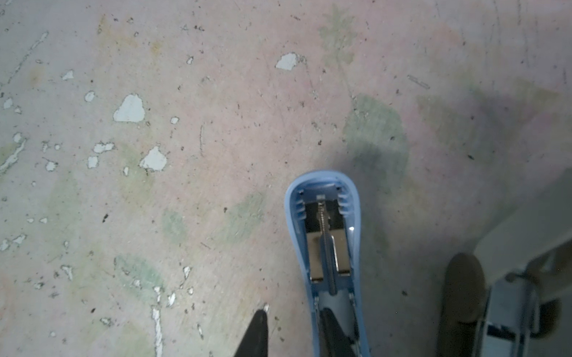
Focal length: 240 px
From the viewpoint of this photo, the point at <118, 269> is 141 millimeters away.
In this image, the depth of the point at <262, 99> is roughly 140 millimeters.
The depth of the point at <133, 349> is 134 millimeters.
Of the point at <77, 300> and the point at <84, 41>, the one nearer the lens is the point at <77, 300>.
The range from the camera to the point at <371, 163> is 126 millimeters.
